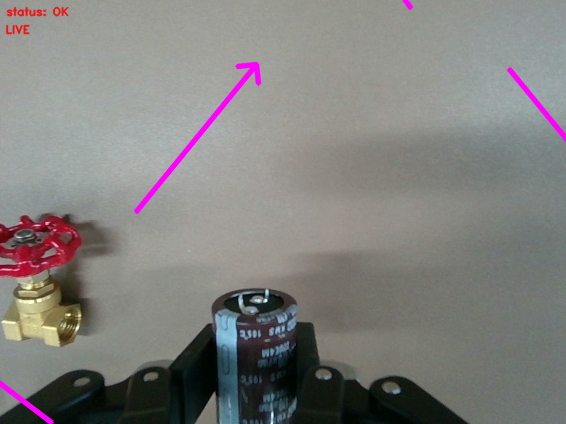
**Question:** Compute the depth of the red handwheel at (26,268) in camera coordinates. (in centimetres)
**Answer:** 19.0 centimetres

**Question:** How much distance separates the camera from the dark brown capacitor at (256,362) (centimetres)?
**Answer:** 12.8 centimetres

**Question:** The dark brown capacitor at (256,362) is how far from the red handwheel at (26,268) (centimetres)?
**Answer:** 13.6 centimetres

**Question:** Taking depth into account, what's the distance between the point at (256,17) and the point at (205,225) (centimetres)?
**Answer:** 11.8 centimetres

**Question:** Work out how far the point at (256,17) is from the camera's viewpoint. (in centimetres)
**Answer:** 20.6 centimetres

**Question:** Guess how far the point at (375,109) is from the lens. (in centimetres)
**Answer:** 20.9 centimetres

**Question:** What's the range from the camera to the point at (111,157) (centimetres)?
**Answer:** 22.3 centimetres

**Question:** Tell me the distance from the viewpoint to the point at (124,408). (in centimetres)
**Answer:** 10.3 centimetres

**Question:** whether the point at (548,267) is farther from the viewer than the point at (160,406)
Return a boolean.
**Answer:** true

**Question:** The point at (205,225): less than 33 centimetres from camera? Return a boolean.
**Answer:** true

